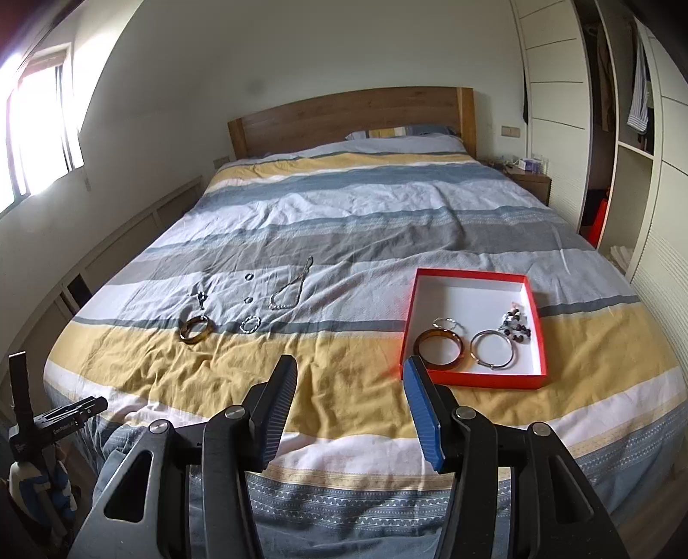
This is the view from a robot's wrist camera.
> The spot at (475, 428) or the spot at (298, 392): which one is nearer the camera?
A. the spot at (475, 428)
B. the spot at (298, 392)
A
> Compute the depth difference, the spot at (456, 396) minus the spot at (415, 509).
A. 16.3 cm
B. 10.8 cm
B
> Which one is more distant from the lens: the tray located at (474, 379) or the spot at (317, 457)?
A. the spot at (317, 457)
B. the tray located at (474, 379)
B
> I'm wondering how far the spot at (456, 396) is from the tray located at (474, 379).
A. 5.4 cm
B. 3.2 cm
B
> What's the camera depth reading for the spot at (160, 131)?
A. 830.5 cm
B. 264.2 cm
C. 468.5 cm
D. 149.0 cm
D
> I'm wondering how far the spot at (317, 457) is from the spot at (451, 75).
A. 217.7 cm
B. 356.5 cm
C. 132.9 cm
D. 81.1 cm
A
> Estimate how far from the lens the spot at (451, 75) is.
A. 91.7 cm
B. 208.5 cm
C. 138.3 cm
D. 314.3 cm
C
